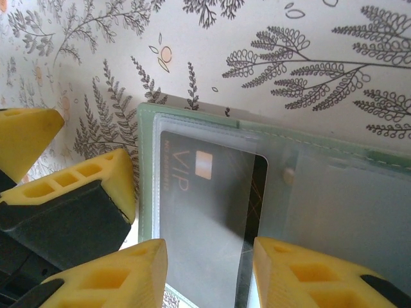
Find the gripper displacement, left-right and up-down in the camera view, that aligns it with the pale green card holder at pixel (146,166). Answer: left 34 mm, up 7 mm
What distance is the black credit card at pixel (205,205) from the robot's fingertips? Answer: 26 mm
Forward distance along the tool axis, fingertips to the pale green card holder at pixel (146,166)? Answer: 53 mm
